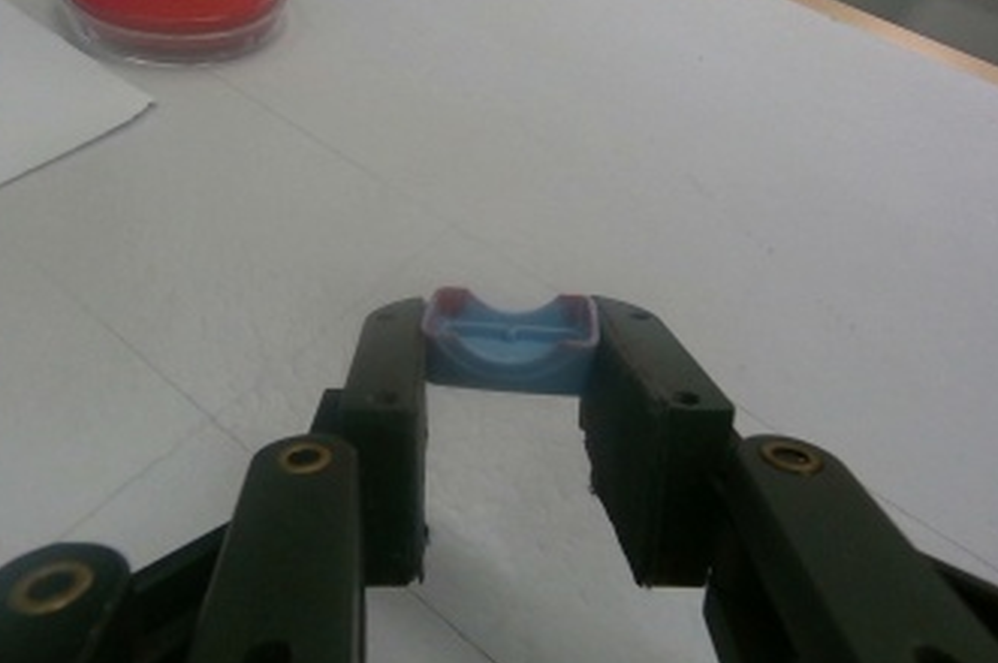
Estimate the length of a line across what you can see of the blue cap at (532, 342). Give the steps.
Actual span ≈ 2.2 cm
Edge pixels: (425, 335), (596, 347)
Apparent span = √((596 − 425)² + (347 − 335)²) = 171 px
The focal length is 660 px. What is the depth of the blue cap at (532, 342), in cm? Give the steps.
Distance from the camera = focal length × actual span ÷ apparent span = 660 × 2.2 ÷ 171 = 8.5 cm
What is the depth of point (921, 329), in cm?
20.6
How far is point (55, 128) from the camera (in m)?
0.20
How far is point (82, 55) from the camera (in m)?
0.22
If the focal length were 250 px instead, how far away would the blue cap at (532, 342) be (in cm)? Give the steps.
Distance from the camera = focal length × actual span ÷ apparent span = 250 × 2.2 ÷ 171 = 3.2 cm
